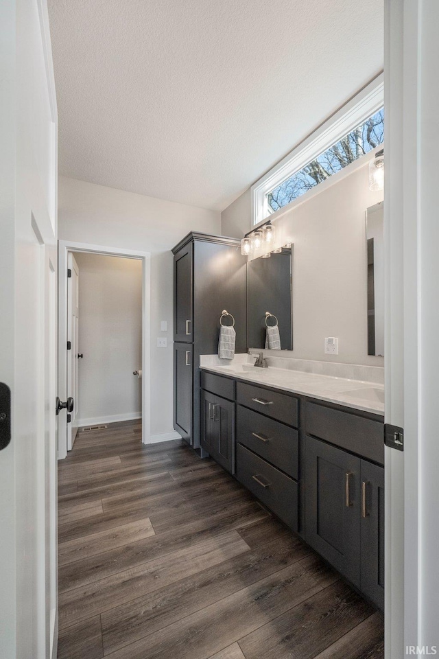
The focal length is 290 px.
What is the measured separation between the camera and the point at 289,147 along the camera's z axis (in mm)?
2404

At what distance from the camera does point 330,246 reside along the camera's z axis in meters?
2.09

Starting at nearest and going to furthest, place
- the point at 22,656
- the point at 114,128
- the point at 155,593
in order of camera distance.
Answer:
the point at 22,656 → the point at 155,593 → the point at 114,128

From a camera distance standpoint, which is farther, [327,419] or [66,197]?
[66,197]

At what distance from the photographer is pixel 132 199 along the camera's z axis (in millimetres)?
3201

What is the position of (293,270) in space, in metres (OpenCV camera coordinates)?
(0.63, -0.49, 2.45)

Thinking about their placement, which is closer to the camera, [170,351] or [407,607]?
[407,607]

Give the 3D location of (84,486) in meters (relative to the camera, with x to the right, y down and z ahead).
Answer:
(-1.06, 1.23, 2.29)

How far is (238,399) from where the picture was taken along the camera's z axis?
2.17m

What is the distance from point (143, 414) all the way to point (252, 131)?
2833 mm

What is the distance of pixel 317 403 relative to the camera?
4.81 ft

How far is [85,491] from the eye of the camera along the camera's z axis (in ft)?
7.27

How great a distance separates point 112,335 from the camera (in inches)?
158

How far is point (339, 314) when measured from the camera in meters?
2.01

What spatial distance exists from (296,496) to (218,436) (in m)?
0.98

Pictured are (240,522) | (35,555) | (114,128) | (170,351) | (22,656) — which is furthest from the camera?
(170,351)

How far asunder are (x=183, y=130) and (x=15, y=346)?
7.81ft

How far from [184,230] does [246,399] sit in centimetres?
226

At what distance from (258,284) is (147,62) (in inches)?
72.0

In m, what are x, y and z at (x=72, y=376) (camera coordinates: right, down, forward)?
(-1.55, 0.49, 3.06)

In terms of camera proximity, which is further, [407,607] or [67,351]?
[67,351]

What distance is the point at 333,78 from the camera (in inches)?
69.1

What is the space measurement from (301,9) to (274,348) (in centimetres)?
214
